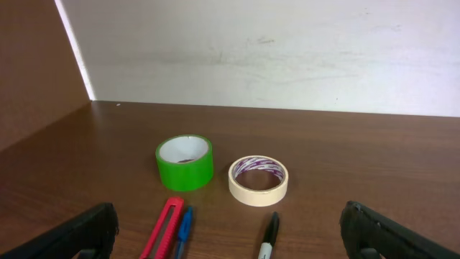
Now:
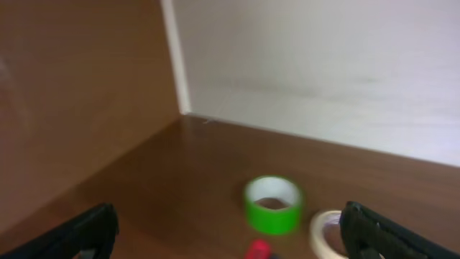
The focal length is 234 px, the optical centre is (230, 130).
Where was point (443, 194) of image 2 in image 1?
[334, 130]
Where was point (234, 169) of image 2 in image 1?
[147, 142]
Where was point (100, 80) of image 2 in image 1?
out of view
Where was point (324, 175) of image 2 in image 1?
[238, 132]
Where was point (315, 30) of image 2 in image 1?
out of view
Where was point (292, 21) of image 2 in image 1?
out of view
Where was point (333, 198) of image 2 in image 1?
[246, 149]
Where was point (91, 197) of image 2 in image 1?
out of view
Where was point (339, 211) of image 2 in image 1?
[252, 157]
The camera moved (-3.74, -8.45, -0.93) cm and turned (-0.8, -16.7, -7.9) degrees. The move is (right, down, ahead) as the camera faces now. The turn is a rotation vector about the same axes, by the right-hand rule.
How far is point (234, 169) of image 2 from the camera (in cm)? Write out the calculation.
In image 1: (147, 142)
Lens distortion: small
With the camera's turn undone = (147, 142) rotated by (0.8, 16.7, 7.9) degrees = (218, 132)
Parallax in y = 132 - 169 = -37 px
Pixels from centre = 132 - 130 = 2 px
Depth = (focal length × move down - pixels from centre × move ahead) / parallax = (234 × (-8.45) - 2 × (-0.93)) / (-37) = (-1977.3 - (-1.86)) / (-37) = -1975.44 / (-37) = 53.4 cm
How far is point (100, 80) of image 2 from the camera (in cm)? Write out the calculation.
In image 1: out of view, so can't triangulate
Estimated depth ≈ 51.8 cm
